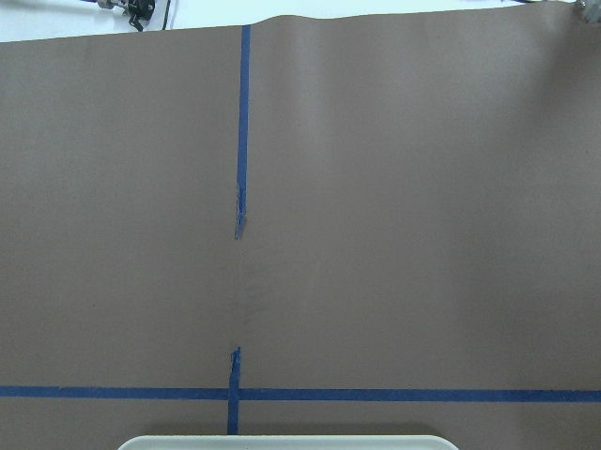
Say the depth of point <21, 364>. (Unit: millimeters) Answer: Roughly 423 millimeters.
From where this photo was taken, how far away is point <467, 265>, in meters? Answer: Roughly 0.408 meters.
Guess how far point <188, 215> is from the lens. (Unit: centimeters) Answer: Roughly 44.8 centimeters.
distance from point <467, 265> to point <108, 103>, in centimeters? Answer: Roughly 42.1 centimeters.
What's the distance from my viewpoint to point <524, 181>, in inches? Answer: Roughly 16.7 inches.
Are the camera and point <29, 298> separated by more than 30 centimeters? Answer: Yes.
